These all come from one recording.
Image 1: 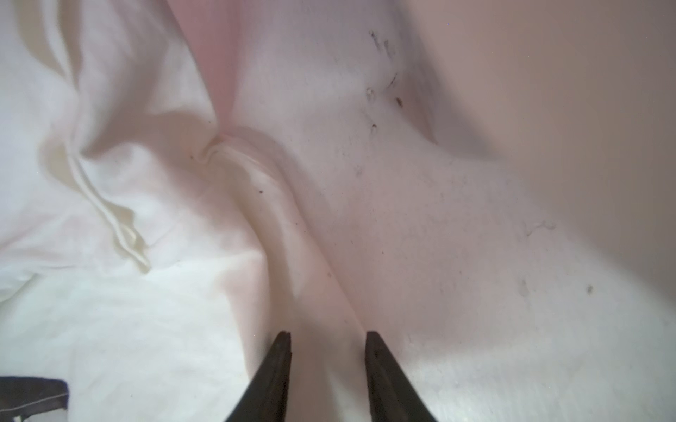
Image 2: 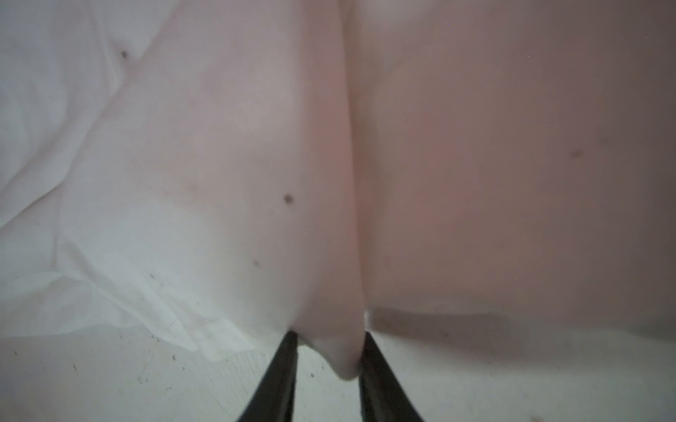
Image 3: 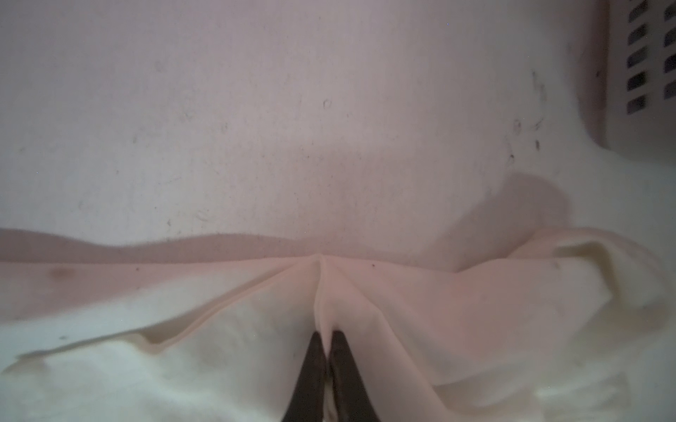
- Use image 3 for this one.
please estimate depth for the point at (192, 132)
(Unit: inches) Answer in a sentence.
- The point at (192, 132) sits about 4.1 in away.
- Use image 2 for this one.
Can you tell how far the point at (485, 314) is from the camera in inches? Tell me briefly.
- 3.4 in or so.
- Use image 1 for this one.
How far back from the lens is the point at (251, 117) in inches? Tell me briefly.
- Approximately 4.9 in.
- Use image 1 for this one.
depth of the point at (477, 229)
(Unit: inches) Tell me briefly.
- Roughly 4.2 in from the viewpoint.
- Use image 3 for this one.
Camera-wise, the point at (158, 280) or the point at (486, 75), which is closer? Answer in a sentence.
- The point at (158, 280) is the nearer one.
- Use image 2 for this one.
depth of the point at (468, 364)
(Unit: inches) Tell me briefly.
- Close to 3.6 in.
